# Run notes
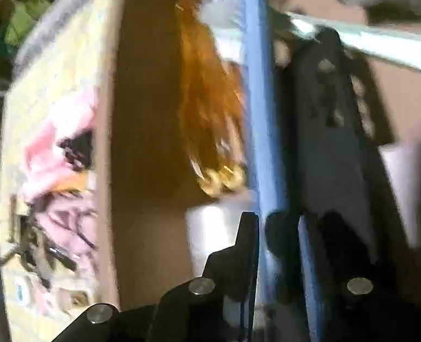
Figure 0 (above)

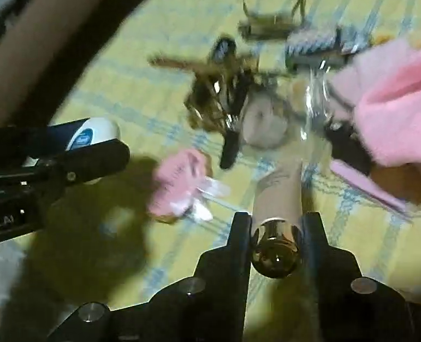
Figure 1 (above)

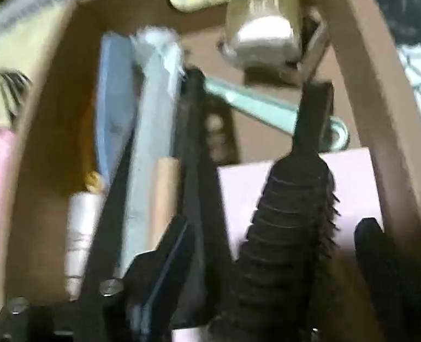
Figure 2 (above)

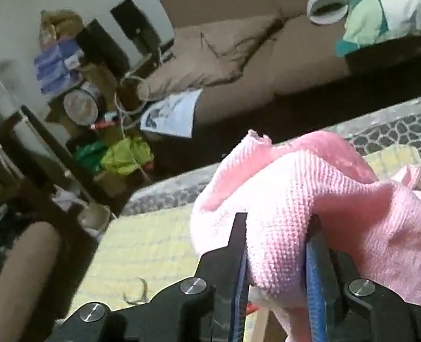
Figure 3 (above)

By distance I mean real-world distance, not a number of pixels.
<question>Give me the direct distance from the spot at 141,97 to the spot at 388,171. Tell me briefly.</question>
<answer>Just about 1163 millimeters.</answer>
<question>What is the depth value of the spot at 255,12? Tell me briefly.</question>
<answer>Roughly 1471 millimeters.</answer>
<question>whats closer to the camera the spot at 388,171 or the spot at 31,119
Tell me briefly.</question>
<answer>Pretty sure it's the spot at 388,171.</answer>
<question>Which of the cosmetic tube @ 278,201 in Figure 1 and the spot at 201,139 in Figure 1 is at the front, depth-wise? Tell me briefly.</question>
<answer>Closer: the cosmetic tube @ 278,201 in Figure 1</answer>
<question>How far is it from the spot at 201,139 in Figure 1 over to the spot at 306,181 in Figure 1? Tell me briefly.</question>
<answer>I'd say 84 millimeters.</answer>
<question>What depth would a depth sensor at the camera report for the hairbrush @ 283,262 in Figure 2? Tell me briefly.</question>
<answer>Approximately 122 millimeters.</answer>
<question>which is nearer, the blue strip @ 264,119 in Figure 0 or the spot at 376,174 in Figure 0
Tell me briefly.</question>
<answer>The spot at 376,174 in Figure 0 sits closer.</answer>
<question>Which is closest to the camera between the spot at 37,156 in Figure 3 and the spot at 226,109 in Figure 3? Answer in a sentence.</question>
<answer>The spot at 226,109 in Figure 3 is closer to the camera.</answer>
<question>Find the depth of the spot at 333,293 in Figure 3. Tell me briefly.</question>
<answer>It's about 73 millimeters away.</answer>
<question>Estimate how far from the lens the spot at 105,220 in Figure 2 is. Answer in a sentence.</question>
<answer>The camera is 192 millimeters from the spot at 105,220 in Figure 2.</answer>
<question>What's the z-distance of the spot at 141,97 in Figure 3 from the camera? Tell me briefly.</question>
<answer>That's 1430 millimeters.</answer>
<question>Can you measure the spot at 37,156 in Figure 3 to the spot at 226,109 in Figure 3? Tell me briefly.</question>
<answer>Estimated: 1271 millimeters.</answer>
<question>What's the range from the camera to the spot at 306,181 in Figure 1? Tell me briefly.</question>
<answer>Its depth is about 185 millimeters.</answer>
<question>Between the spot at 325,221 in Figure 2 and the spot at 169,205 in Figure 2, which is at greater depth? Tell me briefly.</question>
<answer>The spot at 169,205 in Figure 2 is deeper.</answer>
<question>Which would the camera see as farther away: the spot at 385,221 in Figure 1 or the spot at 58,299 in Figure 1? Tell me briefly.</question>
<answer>It would be the spot at 58,299 in Figure 1.</answer>
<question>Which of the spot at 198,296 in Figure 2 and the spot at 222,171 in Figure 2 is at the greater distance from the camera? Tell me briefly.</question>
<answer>It would be the spot at 222,171 in Figure 2.</answer>
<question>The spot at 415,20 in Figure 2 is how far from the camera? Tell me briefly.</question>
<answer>Its depth is about 229 millimeters.</answer>
